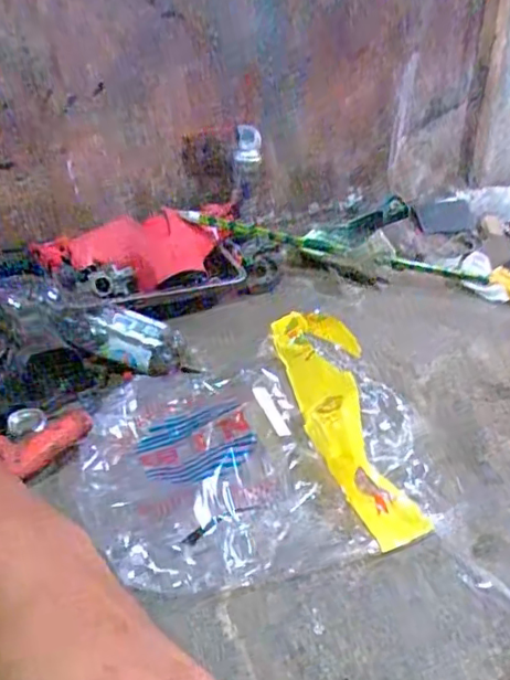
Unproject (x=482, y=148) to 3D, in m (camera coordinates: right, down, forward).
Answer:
(0.593, -0.490, 1.658)

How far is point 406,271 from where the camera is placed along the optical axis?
1.315 m

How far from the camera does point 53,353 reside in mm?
993

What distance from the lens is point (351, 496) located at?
83.4 cm

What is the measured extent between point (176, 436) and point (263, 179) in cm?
69.1

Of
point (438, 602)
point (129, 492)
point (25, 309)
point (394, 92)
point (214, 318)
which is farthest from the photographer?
point (394, 92)

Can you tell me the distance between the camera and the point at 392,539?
0.791 meters

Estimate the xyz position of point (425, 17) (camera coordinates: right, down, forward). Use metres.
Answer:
(0.360, -0.669, 1.381)

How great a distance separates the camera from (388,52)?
1.407 metres

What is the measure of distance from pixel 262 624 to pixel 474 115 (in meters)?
1.367

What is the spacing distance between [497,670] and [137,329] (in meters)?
0.705

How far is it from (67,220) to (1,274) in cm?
38.2

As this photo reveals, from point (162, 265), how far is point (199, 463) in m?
0.547

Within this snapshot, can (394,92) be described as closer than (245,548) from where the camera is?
No

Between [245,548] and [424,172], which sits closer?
[245,548]

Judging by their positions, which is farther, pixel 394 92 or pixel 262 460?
pixel 394 92

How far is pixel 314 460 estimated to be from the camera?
87.3 cm

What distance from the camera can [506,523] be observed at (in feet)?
2.703

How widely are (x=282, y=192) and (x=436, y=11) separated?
0.489 meters

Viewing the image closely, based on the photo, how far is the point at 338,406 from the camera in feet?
2.942

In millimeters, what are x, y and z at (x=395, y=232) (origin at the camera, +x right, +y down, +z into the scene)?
(313, -234, 1398)

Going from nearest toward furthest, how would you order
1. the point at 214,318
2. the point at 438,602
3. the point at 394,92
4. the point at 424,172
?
1. the point at 438,602
2. the point at 214,318
3. the point at 394,92
4. the point at 424,172

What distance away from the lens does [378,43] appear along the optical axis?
1388 millimetres
